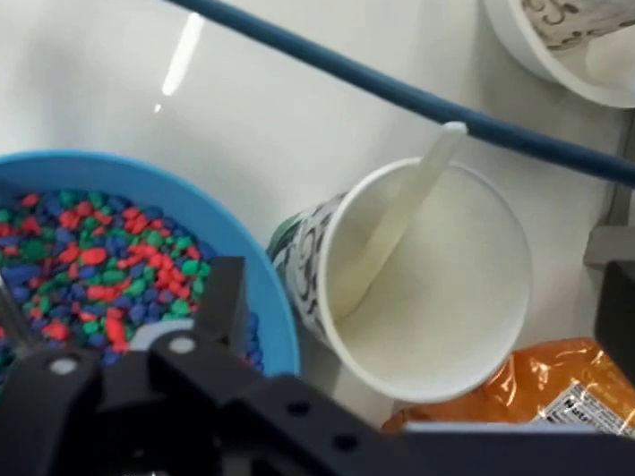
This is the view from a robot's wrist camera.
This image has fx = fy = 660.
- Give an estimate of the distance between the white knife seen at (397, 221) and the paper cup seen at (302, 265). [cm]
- My estimate is 4.0 cm.
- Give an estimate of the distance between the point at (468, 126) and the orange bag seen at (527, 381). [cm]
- My estimate is 17.0 cm.
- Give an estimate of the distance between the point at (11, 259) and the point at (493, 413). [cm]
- My estimate is 23.7 cm.
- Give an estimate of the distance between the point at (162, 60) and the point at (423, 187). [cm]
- My estimate is 14.8 cm.
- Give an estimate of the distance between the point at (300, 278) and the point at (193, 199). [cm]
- My estimate is 5.2 cm.
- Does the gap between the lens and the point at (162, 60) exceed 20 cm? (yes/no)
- yes
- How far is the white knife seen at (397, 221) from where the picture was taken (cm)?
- 25.1 cm.
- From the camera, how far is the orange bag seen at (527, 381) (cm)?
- I'd say 34.2 cm.
